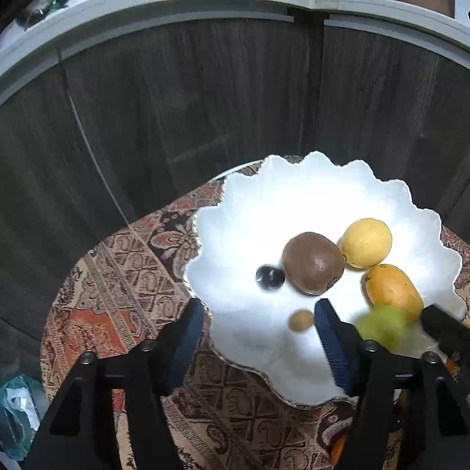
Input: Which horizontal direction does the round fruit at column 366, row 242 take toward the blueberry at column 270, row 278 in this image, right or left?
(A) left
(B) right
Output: (A)
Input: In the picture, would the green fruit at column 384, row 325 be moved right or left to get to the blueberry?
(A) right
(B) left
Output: (B)
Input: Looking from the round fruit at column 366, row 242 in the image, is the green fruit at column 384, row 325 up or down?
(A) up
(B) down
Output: (B)
